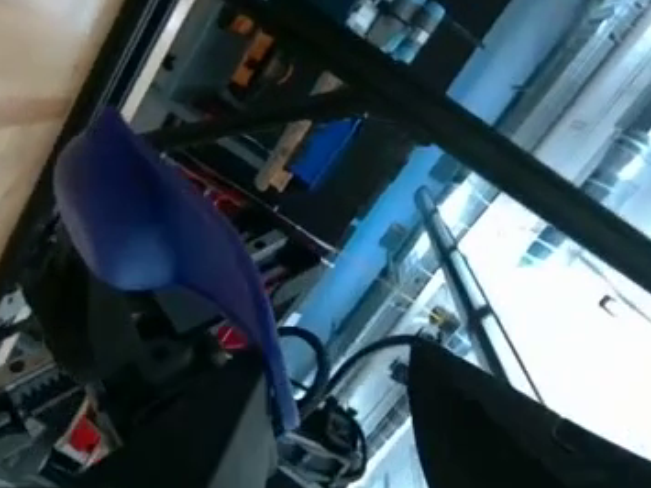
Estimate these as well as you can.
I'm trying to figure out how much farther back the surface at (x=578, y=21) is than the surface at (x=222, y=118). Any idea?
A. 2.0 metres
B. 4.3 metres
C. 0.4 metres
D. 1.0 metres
B

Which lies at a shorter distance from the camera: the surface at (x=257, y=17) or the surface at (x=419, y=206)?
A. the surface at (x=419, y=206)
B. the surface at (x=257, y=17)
B

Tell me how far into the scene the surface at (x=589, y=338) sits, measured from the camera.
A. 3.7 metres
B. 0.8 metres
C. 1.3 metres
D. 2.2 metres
A

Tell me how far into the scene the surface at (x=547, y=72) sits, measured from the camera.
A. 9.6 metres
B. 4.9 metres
B

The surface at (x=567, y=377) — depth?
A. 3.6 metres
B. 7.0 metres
A

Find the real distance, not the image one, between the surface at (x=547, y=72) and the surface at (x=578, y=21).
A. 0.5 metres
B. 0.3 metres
A

